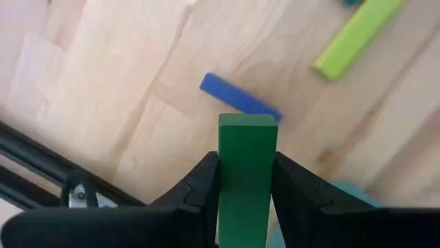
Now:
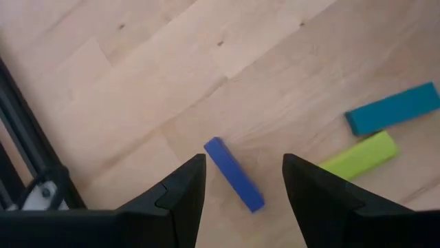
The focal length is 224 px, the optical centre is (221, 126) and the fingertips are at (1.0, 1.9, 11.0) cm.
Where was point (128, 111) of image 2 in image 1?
[110, 90]
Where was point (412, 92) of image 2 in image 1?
out of view
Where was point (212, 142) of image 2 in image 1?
[207, 81]
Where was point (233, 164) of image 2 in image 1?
[237, 92]
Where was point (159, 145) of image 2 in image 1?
[158, 108]
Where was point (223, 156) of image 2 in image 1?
[224, 89]
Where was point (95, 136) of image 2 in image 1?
[93, 128]
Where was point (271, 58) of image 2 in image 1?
out of view
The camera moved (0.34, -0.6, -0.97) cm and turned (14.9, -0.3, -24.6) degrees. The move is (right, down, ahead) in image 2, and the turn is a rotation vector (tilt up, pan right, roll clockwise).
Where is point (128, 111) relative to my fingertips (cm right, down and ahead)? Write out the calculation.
Same point in image 1: (110, 90)
Lens distortion: small
Corrected for the turn = (110, 90) rotated by (-14.9, 0.3, 24.6) degrees = (127, 106)
Parallax in y = 106 - 111 = -5 px, too small to triangulate
Depth ≈ 24.6 cm
Right of the camera ≈ -10.4 cm
Down from the camera ≈ -1.6 cm
Offset = (right, down, depth) - fingertips = (-10.4, -1.6, 24.6) - (1.0, 1.9, 11.0) = (-11.4, -3.5, 13.6) cm
Between the fingers? no
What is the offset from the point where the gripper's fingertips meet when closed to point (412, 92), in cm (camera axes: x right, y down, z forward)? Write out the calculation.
Same point in image 1: out of view, so can't triangulate
Depth ≈ 19.6 cm
Right of the camera ≈ 17.0 cm
Down from the camera ≈ -3.0 cm
Offset = (right, down, depth) - fingertips = (17.0, -3.0, 19.6) - (1.0, 1.9, 11.0) = (16.0, -4.9, 8.6) cm
Between the fingers? no
